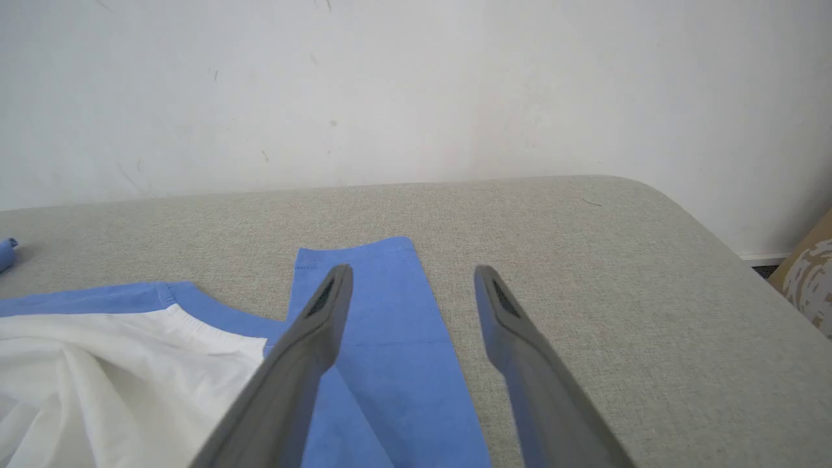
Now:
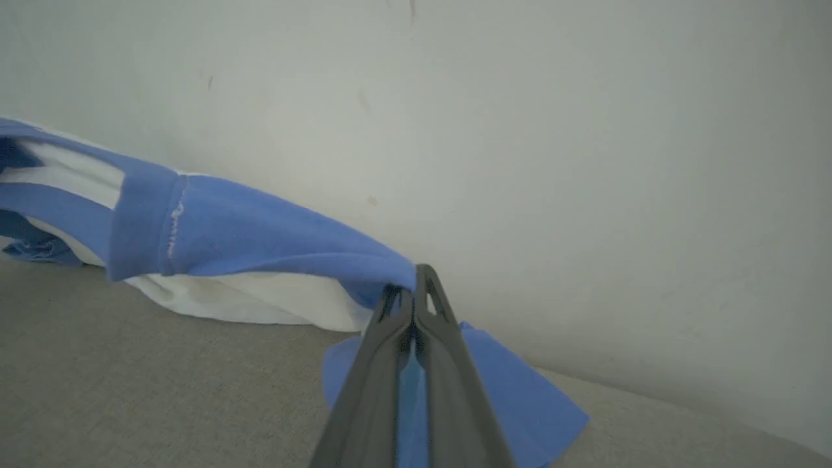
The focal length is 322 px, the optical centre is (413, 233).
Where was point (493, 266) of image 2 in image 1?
[425, 139]
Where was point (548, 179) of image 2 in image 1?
[435, 71]
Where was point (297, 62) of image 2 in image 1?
[284, 39]
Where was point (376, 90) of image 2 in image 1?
[331, 44]
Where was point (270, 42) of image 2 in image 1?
[266, 31]
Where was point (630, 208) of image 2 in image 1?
[480, 75]
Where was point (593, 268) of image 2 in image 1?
[478, 119]
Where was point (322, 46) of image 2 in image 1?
[297, 26]
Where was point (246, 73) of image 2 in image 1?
[253, 53]
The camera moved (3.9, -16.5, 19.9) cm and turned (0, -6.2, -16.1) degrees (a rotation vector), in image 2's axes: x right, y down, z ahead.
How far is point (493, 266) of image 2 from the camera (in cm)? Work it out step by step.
Same point in image 1: (425, 139)
Lens distortion: small
Without the rotation = (425, 139) rotated by (0, 6.2, 16.1) degrees = (486, 150)
Disparity in y = 150 - 266 = -116 px
Pixels from centre = 150 - 233 = -83 px
Depth = (focal length * move down - pixels from centre * move ahead) / disparity = (322 * (-16.5) - (-83) * 19.9) / (-116) = (-5313 - (-1651.7)) / (-116) = -3661.3 / (-116) = 31.6 cm
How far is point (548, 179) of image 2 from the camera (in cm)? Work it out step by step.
Same point in image 1: (435, 71)
Lens distortion: small
Without the rotation = (435, 71) rotated by (0, 6.2, 16.1) degrees = (515, 85)
Disparity in y = 85 - 179 = -94 px
Pixels from centre = 85 - 233 = -148 px
Depth = (focal length * move down - pixels from centre * move ahead) / disparity = (322 * (-16.5) - (-148) * 19.9) / (-94) = (-5313 - (-2945.2)) / (-94) = -2367.8 / (-94) = 25.2 cm
